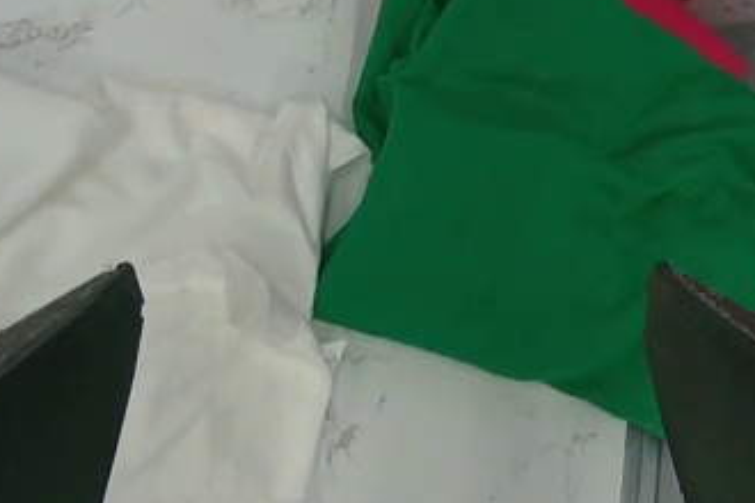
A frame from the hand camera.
I'd like the distance from the camera to the cloth at pixel column 559, row 147.
15.5 inches

how much do we shift the wrist sideways to center the fingers on the cloth at pixel column 559, row 147
right by 2.9 inches

